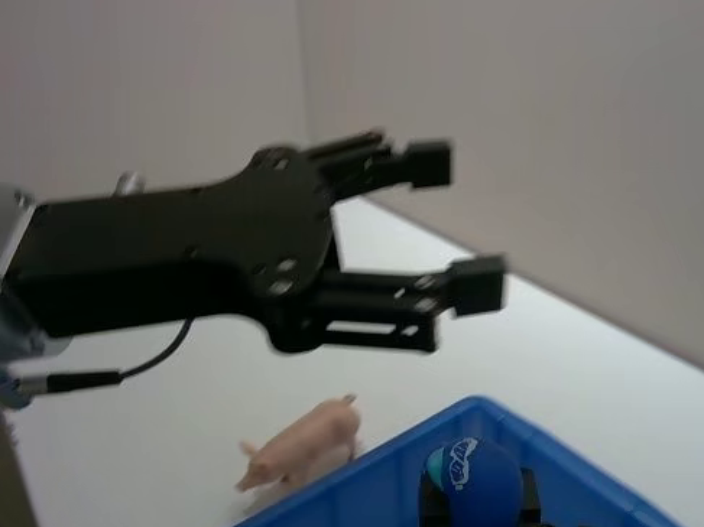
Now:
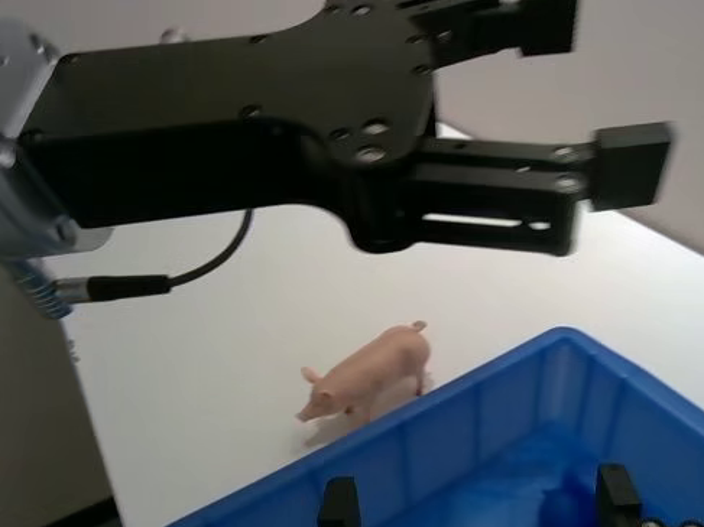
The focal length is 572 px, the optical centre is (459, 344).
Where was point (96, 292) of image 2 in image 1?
[54, 386]
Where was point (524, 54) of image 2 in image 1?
[414, 186]
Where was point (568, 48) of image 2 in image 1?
[448, 181]
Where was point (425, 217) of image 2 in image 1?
[329, 325]
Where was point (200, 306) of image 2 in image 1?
[140, 385]
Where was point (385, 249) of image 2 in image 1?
[297, 349]
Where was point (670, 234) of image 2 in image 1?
[579, 305]
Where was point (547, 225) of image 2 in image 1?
[415, 331]
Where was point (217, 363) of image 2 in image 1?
[158, 439]
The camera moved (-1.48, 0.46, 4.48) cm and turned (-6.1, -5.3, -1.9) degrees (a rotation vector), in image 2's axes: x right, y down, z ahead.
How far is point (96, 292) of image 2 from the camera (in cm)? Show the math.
Match in image 1: (54, 386)
Lens distortion: small
Corrected for the turn = (54, 386) rotated by (6.1, 5.3, 1.9) degrees = (129, 313)
Shift in x = 129 − 96 = 33 px
Pixels from centre = 129 − 459 = -330 px
Depth = (focal length × move right − pixels from centre × move ahead) / shift = (572 × (-1.48) − (-330) × 4.48) / 33 = (-846.56 − (-1478.4)) / 33 = 631.84 / 33 = 19.1 cm
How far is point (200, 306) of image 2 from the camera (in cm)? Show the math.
Match in image 1: (140, 385)
Lens distortion: small
Corrected for the turn = (140, 385) rotated by (6.1, 5.3, 1.9) degrees = (206, 314)
Shift in y = 314 − 306 = 8 px, too small to triangulate
Estimated depth ≈ 47.1 cm
